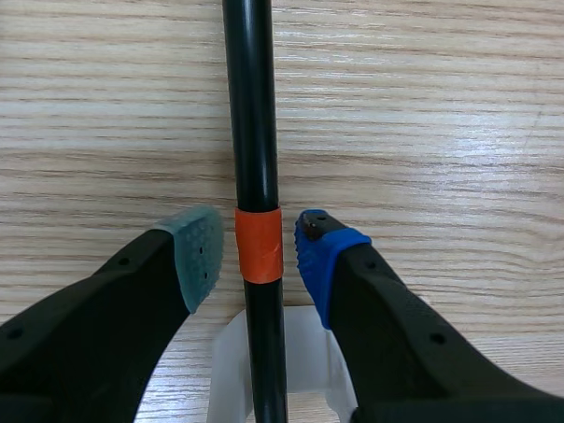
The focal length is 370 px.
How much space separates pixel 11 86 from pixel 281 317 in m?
0.107

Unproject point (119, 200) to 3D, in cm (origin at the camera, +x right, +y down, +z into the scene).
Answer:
(-5.6, -0.4, 12.8)

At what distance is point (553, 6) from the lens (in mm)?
111

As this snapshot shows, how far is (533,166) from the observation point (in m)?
0.134

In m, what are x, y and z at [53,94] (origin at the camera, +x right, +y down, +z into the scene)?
(-0.070, -0.036, 0.113)

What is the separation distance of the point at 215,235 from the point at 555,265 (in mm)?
145

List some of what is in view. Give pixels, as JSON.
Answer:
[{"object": "orange tape band", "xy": [260, 246]}]

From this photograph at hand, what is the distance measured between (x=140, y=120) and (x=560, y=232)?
0.168 m

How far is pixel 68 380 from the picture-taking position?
64 mm

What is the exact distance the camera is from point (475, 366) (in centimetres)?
5.5

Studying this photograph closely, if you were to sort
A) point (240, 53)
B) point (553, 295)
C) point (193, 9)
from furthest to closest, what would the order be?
point (553, 295) → point (193, 9) → point (240, 53)

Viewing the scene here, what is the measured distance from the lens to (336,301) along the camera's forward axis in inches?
3.70

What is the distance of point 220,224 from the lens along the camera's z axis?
0.432ft

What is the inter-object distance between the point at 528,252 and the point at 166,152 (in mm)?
149

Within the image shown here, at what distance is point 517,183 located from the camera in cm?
13.6

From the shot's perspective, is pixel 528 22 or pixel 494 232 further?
pixel 494 232

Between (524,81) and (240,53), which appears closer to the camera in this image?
(240,53)

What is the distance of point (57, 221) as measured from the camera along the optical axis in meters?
0.130
